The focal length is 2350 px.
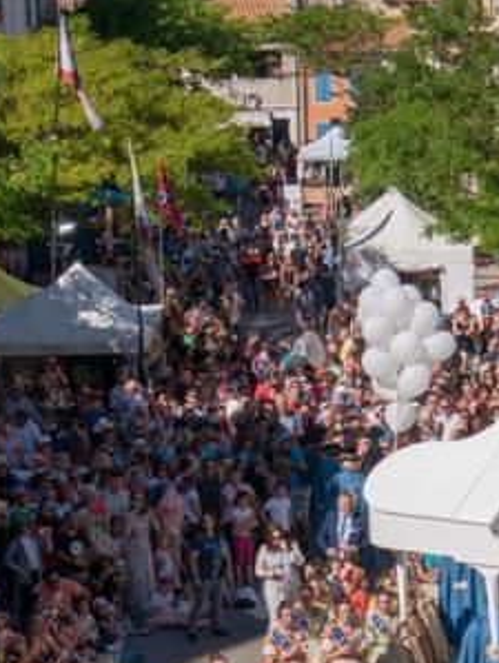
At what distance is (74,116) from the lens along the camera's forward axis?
41637 mm

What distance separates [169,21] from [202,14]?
469 centimetres

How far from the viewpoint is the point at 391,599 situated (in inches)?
691

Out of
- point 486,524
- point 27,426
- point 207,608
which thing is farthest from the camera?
point 27,426

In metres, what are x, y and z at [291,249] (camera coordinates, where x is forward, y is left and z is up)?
(53.90, -0.96, 1.87)

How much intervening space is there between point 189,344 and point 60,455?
1161 centimetres

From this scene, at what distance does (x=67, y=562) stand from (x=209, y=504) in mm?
3025

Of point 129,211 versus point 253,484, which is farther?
point 129,211

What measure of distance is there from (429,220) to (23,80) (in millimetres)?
7597

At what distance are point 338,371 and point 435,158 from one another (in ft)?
34.0

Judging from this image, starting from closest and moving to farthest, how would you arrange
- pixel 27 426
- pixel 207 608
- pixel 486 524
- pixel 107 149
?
1. pixel 486 524
2. pixel 207 608
3. pixel 27 426
4. pixel 107 149

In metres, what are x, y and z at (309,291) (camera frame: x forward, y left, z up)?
(46.09, -1.17, 0.78)

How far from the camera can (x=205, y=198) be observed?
43318 mm

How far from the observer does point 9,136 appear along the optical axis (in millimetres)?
40965

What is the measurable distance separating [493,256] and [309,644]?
25236 millimetres

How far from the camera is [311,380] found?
107ft

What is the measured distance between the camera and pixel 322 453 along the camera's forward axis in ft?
86.2

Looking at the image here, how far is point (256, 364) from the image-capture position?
3418 cm

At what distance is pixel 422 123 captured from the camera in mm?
43999

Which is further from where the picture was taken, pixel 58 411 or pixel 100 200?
pixel 100 200

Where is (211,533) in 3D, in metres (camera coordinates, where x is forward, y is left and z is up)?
(22.50, 0.36, -1.93)

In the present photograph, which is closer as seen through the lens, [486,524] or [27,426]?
[486,524]

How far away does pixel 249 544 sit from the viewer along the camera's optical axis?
2315cm
